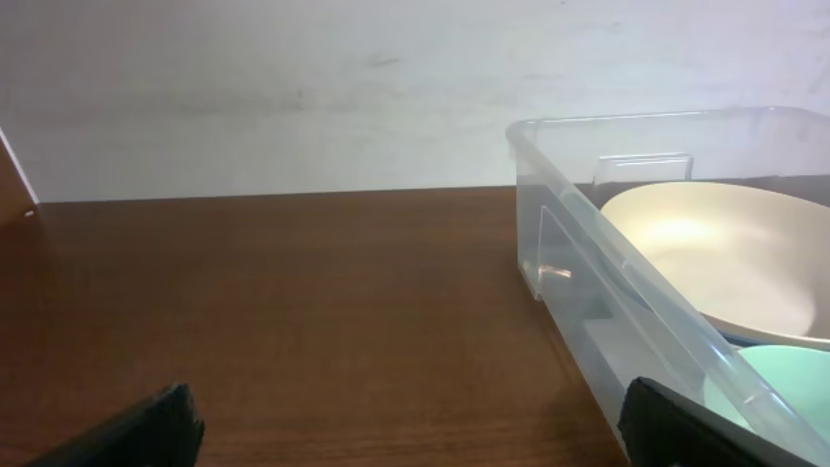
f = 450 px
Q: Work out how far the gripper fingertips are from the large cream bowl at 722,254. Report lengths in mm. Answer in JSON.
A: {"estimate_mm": 398}
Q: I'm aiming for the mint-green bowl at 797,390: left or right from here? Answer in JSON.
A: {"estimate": "right"}
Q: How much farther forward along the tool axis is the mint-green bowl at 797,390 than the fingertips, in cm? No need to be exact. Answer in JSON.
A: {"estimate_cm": 11}
